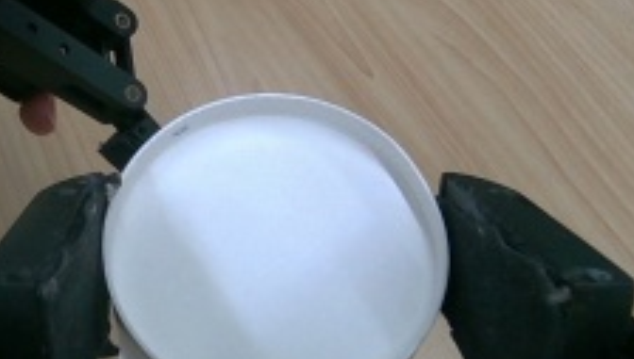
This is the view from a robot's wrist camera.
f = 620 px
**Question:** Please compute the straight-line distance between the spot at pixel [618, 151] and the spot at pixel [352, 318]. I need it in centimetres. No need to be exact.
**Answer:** Around 29cm.

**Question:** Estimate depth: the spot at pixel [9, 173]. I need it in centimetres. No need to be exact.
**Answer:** Its depth is about 29cm.

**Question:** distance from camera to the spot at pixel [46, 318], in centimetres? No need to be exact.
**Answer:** 6cm or so.

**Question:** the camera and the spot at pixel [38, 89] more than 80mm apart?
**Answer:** Yep

